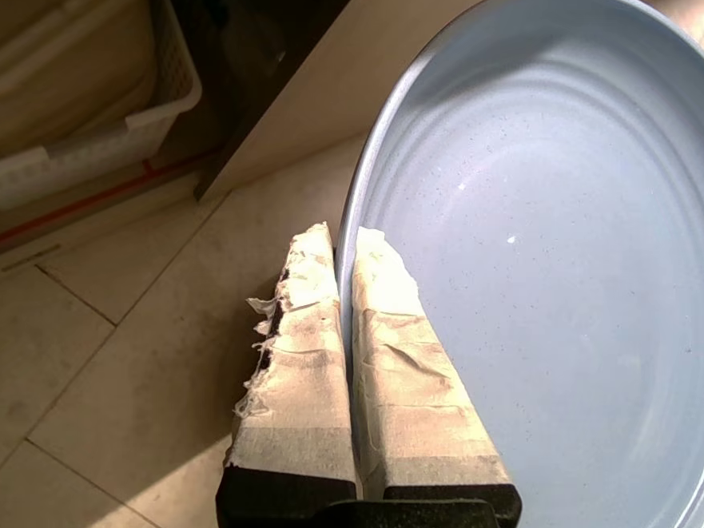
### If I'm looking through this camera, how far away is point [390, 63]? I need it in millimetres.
roughly 526 mm

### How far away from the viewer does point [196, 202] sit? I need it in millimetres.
roughly 757 mm

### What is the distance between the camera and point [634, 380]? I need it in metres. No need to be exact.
roughly 0.19 m

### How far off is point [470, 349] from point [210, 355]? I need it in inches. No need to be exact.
roughly 25 in

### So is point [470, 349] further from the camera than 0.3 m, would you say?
no

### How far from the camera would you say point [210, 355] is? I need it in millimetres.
roughly 748 mm

